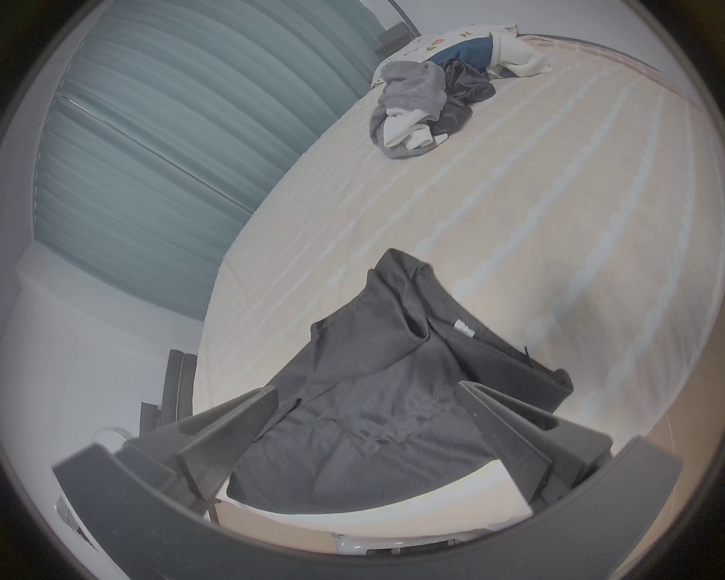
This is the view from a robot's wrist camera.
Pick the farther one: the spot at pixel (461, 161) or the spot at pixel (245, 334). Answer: spot at pixel (245, 334)
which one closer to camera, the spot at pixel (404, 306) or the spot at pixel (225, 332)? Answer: spot at pixel (404, 306)
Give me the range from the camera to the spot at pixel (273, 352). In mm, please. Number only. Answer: 351
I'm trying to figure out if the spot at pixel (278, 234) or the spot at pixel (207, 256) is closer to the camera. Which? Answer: spot at pixel (278, 234)
